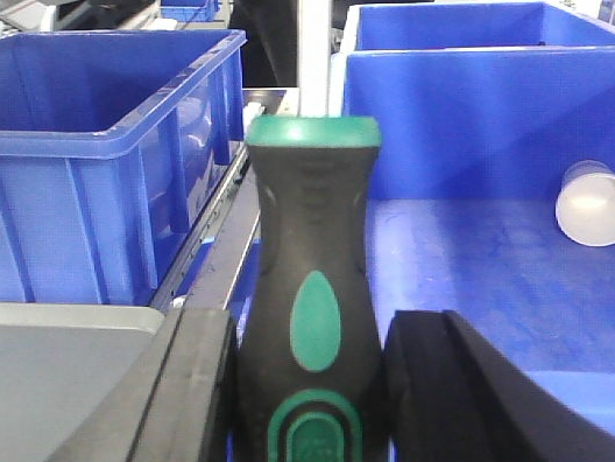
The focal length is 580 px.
measured distance the pale plastic cup @ <599, 203> to the spot at <170, 302> (centimetres) = 41.6
depth reading for the spot at <459, 68> (centimetres) = 58.5
farther of the spot at <145, 327> and the pale plastic cup @ <599, 203> = pale plastic cup @ <599, 203>
camera range to the spot at <428, 372> (centimetres) = 9.3
the spot at <493, 419> distance from viewpoint (centimetres) = 8.0
the spot at <459, 68> to the spot at <493, 419> straight line (centimetres) = 55.7
the spot at <171, 230> or the spot at <12, 390> farther away = spot at <171, 230>
the spot at <12, 390> → the spot at <428, 372> length (centimetres) = 41.5
